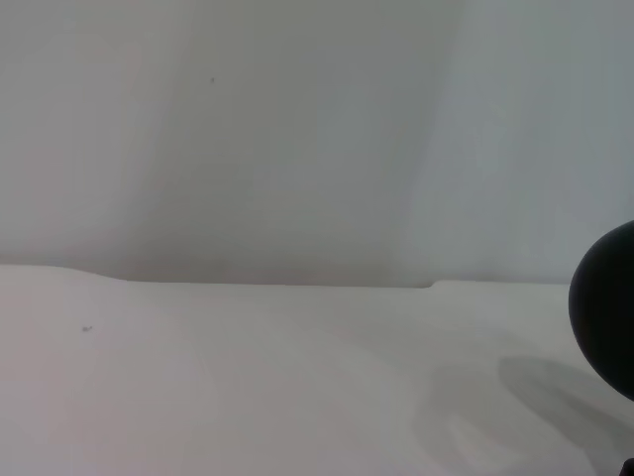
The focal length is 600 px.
### Depth comparison between pixel (43, 265) and pixel (587, 190): which is farther?
Pixel (587, 190).

### What's the 3D distance pixel (575, 32) to pixel (587, 190)?
~203 millimeters.

### Which of pixel (575, 32) or pixel (109, 425) is the shorter distance from the camera?
Pixel (109, 425).

